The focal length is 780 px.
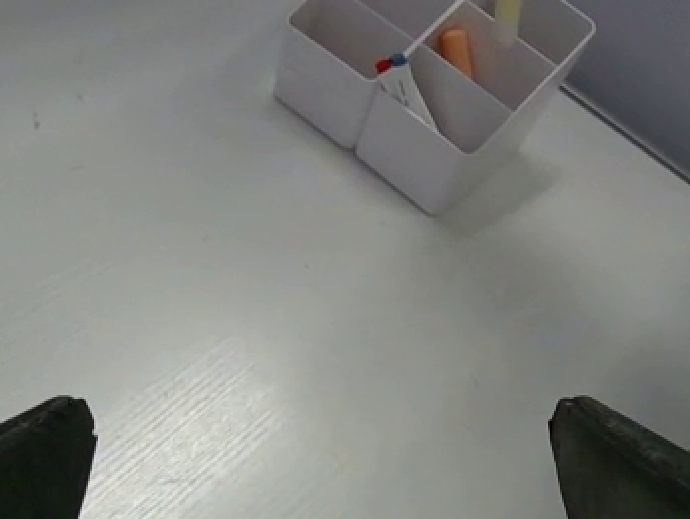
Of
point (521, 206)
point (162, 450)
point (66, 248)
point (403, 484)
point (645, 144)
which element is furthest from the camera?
point (645, 144)

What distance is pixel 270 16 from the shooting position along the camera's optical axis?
75.3 cm

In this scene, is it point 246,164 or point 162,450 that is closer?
point 162,450

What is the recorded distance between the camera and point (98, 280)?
0.506 m

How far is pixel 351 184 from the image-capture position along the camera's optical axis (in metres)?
0.632

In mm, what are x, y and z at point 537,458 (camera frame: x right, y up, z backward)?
(128, -132, -509)

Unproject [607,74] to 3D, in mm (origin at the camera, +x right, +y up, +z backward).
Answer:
(277, 194, -839)

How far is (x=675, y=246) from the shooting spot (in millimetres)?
694

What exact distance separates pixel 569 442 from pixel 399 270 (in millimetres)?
445

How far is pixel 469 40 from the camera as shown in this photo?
2.102 ft

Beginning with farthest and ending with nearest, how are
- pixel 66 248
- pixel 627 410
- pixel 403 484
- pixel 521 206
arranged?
pixel 521 206, pixel 627 410, pixel 66 248, pixel 403 484

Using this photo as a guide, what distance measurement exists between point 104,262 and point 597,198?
0.435 m

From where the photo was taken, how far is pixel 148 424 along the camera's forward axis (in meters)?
0.450

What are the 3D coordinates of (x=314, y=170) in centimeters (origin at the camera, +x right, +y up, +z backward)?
(-2.5, 7.0, -63.2)

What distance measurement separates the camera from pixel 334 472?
0.462m

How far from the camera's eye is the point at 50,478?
130mm

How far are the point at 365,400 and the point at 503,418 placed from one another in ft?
0.320

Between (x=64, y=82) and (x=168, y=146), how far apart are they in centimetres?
9.9

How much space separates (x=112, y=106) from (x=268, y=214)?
0.152 metres

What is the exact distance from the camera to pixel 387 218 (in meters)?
0.618

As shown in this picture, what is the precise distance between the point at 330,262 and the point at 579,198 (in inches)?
10.30

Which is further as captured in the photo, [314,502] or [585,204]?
[585,204]

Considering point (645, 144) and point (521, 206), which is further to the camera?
point (645, 144)
